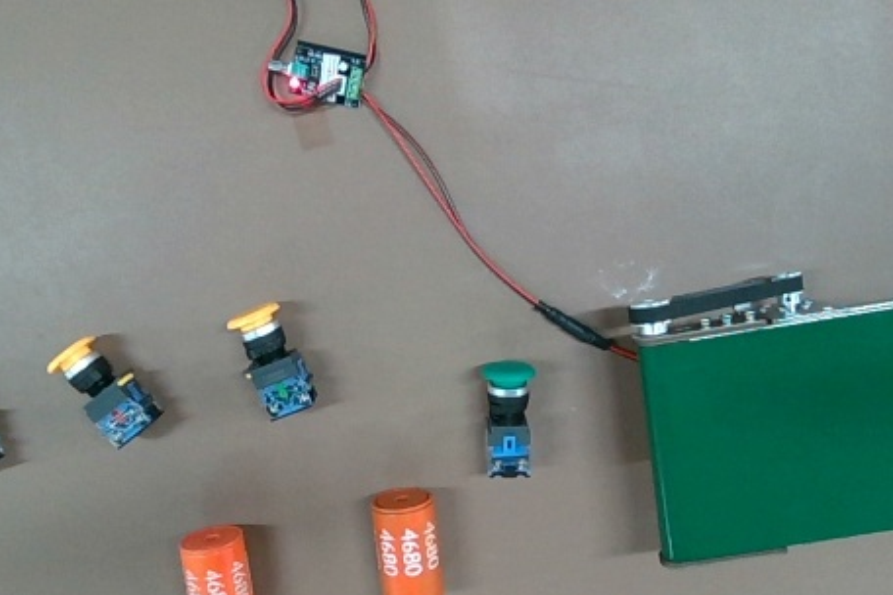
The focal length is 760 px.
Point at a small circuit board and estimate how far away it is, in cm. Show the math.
Pixel: (320, 67)
Edge pixels: (291, 66), (361, 82)
Apparent size = √((361 - 291)² + (82 - 66)²) = 72 px
Real size ≈ 4.9 cm
Distance = focal length × real size / apparent size = 760 × 4.9 / 72 = 51.7 cm
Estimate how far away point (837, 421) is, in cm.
48.4
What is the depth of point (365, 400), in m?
0.56
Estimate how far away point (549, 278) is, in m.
0.54
